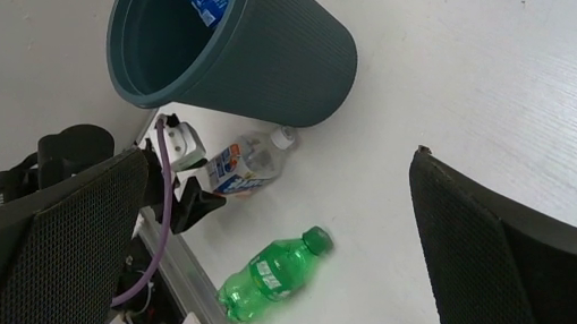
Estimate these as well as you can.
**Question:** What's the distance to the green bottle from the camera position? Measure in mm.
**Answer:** 526

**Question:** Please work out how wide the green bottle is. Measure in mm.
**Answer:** 59

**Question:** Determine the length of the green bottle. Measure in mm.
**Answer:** 161

